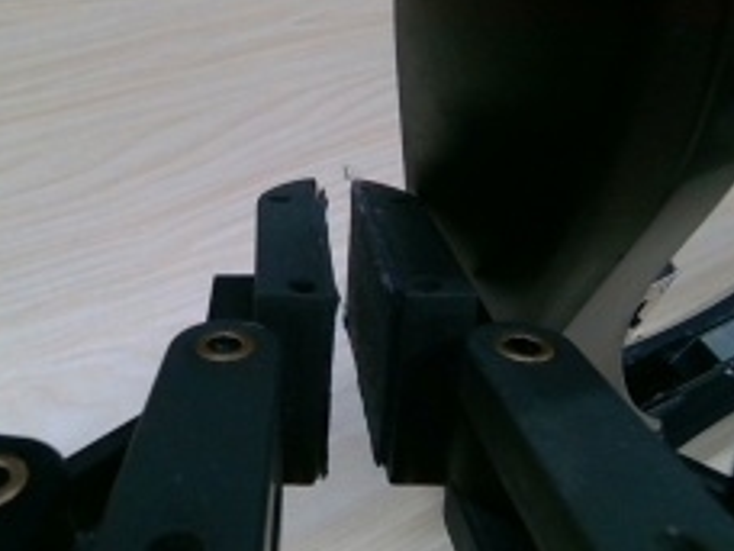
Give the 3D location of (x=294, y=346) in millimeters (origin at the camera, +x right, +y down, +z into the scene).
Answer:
(-9, 8, 83)

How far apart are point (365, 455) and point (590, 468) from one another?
21.1cm

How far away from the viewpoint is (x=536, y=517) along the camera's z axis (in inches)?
2.42

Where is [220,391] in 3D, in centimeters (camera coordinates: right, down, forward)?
(-1.4, 1.1, 6.7)

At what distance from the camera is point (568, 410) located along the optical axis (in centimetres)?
6.7

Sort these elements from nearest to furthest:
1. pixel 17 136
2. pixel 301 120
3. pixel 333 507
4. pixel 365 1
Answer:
pixel 333 507
pixel 17 136
pixel 301 120
pixel 365 1

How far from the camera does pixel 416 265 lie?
3.47 inches

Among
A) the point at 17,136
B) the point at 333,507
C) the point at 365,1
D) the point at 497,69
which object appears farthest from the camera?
the point at 365,1

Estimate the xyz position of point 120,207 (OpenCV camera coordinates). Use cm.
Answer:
(-11.4, -3.1, 31.1)

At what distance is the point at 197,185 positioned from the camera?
32.8 cm

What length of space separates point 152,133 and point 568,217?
29.3cm

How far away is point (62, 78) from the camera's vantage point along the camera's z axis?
354mm

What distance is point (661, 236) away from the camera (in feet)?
0.28

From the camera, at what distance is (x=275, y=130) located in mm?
359

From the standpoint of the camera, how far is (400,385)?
8.6 cm

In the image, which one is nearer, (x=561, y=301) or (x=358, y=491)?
(x=561, y=301)

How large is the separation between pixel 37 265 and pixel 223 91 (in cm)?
14.3

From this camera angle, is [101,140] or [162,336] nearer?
[162,336]

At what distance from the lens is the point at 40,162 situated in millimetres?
317

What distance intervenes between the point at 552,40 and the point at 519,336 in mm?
35

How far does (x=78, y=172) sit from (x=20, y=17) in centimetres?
13.2

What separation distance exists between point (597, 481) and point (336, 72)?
36.5 cm

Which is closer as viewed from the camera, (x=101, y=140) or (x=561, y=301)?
(x=561, y=301)
